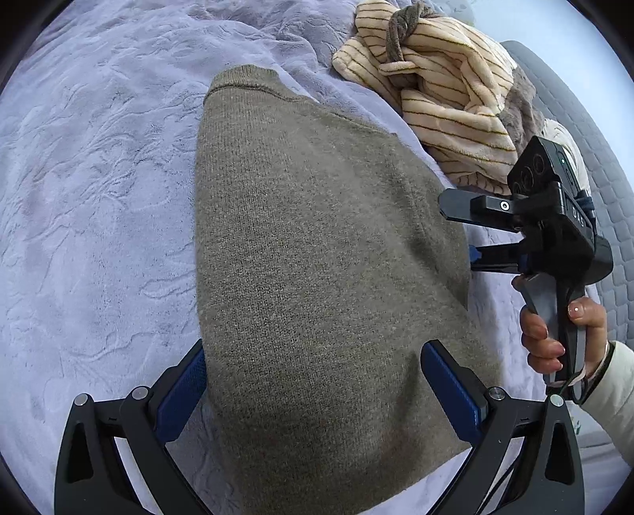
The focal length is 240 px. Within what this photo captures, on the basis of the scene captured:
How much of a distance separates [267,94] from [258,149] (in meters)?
0.055

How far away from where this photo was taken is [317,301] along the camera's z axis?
0.101m

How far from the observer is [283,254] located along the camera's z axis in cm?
9.9

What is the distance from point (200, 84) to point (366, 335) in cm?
22.5

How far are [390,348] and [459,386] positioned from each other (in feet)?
0.152

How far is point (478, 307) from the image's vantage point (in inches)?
9.00

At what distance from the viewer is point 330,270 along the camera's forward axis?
0.358 ft

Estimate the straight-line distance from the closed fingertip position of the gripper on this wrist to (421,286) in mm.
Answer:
69

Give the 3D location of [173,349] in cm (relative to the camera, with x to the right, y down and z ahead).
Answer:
(-7.2, 3.9, 10.1)

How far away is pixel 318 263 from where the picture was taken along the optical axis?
0.106 m

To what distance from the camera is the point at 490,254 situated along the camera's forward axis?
7.19 inches

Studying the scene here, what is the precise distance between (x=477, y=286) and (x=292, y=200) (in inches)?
9.36

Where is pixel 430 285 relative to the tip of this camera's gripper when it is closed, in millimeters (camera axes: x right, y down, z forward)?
(73, -25, 16)

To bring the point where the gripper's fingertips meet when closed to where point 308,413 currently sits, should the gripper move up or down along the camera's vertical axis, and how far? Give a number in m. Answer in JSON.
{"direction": "down", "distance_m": 0.021}

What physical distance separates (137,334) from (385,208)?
0.158m

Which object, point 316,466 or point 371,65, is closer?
point 316,466

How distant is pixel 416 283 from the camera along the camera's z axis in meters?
0.139

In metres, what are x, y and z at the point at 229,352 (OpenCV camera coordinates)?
(-0.033, 0.031, 0.083)

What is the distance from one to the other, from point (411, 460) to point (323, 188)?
155mm

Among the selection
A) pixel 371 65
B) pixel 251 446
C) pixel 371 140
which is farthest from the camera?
pixel 371 65

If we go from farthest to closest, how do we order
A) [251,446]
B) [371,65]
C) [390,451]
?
[371,65] > [390,451] > [251,446]

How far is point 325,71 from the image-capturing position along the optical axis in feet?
0.804

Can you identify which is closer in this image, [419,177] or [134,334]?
[134,334]

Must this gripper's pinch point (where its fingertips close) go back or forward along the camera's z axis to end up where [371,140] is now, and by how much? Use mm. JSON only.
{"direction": "forward", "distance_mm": 27}

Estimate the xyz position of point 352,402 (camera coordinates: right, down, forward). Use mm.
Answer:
(14, 57, 93)

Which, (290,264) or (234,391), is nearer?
(234,391)

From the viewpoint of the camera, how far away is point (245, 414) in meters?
0.077
